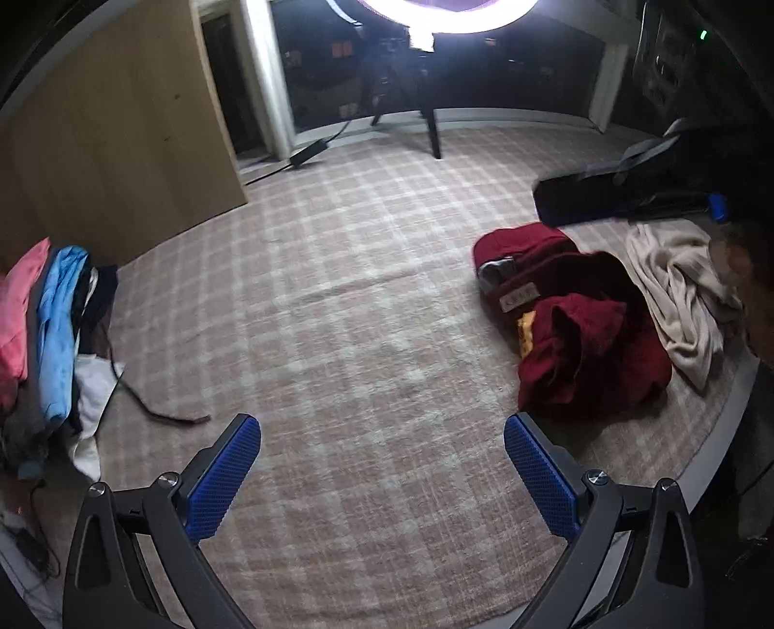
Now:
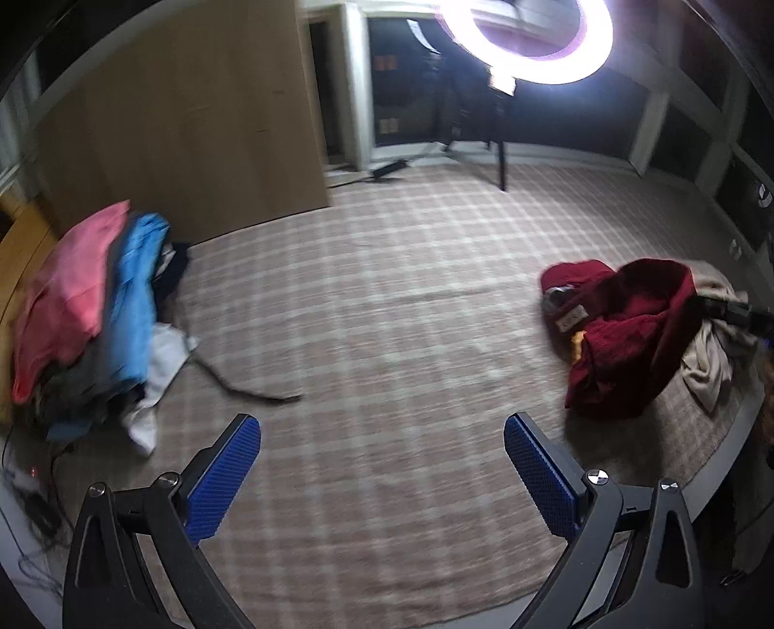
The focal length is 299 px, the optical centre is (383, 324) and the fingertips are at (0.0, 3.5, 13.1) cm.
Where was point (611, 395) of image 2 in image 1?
[580, 389]
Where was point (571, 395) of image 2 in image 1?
[526, 393]
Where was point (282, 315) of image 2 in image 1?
[194, 329]
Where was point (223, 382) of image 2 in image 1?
[146, 406]
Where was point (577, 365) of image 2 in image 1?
[533, 355]
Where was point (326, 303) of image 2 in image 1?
[234, 311]
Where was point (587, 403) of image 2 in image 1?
[552, 403]
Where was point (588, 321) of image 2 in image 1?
[540, 300]
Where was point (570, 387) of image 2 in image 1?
[524, 383]
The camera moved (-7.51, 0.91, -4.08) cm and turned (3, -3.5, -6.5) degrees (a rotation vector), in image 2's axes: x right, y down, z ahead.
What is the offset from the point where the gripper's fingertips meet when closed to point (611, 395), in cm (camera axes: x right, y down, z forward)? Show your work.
Same point in image 1: (580, 389)
Lens distortion: too large to triangulate
Estimated depth ≈ 23.0 cm
Right of the camera ≈ 22.9 cm
Down from the camera ≈ 7.0 cm
Offset = (right, down, depth) − fingertips = (22.9, 7.0, 23.0) − (0.0, 3.5, 13.1) = (22.9, 3.5, 9.9) cm
Would closing now pinch that exact spot? no
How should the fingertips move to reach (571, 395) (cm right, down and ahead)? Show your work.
Same point in image 1: (526, 393)
Lens distortion: too large to triangulate
Estimated depth ≈ 25.2 cm
Right of the camera ≈ 18.8 cm
Down from the camera ≈ 7.0 cm
Offset = (right, down, depth) − fingertips = (18.8, 7.0, 25.2) − (0.0, 3.5, 13.1) = (18.8, 3.5, 12.1) cm
Would closing now pinch that exact spot? no
